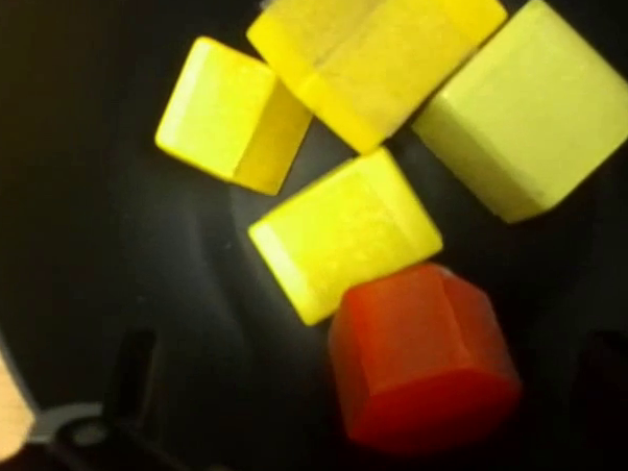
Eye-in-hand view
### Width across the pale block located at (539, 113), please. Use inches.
Best guess: 1.5 inches.

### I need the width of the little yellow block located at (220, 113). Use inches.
About 1.3 inches across.

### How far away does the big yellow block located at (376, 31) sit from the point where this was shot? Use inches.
I'd estimate 6.2 inches.

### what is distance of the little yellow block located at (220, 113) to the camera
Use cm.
That's 17.3 centimetres.

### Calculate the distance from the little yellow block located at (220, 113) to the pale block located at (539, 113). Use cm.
~6.8 centimetres

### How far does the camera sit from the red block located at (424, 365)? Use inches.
Depth: 5.9 inches.

